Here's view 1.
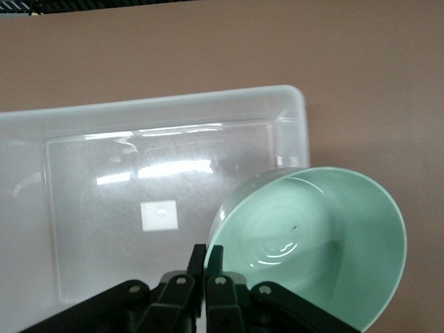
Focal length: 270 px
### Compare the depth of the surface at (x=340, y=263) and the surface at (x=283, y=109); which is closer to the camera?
surface at (x=340, y=263)

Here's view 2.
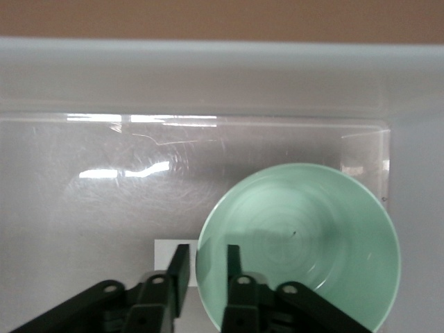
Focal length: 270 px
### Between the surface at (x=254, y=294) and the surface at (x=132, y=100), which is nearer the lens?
surface at (x=254, y=294)

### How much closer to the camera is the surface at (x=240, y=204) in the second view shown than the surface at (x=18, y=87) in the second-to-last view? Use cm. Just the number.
14.8

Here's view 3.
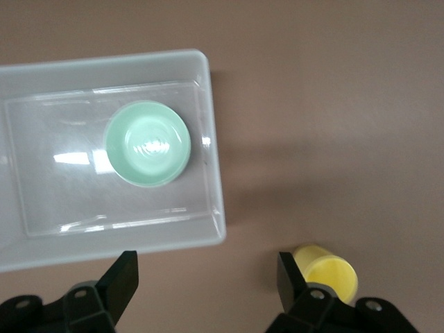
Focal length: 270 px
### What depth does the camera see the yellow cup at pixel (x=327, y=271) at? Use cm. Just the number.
40.9

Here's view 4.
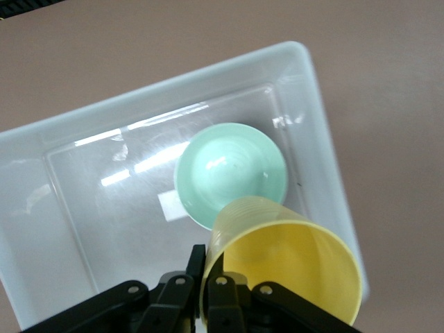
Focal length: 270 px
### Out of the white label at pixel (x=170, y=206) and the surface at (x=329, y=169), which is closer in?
surface at (x=329, y=169)

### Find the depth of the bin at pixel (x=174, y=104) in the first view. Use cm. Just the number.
25.2

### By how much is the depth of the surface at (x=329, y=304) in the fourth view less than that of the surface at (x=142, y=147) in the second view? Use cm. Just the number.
4.8

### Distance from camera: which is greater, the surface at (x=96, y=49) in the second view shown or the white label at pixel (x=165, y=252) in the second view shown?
white label at pixel (x=165, y=252) in the second view shown

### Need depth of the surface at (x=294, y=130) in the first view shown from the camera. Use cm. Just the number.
25.0

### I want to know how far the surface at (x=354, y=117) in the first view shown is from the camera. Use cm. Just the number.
32.9

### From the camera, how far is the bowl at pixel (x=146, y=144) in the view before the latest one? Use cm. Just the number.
42.2

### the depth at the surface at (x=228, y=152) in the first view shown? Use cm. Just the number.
33.4

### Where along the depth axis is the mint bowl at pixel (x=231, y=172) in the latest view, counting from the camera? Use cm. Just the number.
33.3

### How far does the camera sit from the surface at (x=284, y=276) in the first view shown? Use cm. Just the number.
19.4

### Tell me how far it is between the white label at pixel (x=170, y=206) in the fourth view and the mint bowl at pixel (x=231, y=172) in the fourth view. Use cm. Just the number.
8.8

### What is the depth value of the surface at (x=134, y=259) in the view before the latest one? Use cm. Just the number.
14.8

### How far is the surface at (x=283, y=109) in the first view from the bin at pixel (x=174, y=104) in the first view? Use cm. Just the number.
10.9

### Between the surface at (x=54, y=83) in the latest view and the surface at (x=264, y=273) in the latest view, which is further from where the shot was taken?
surface at (x=54, y=83) in the latest view

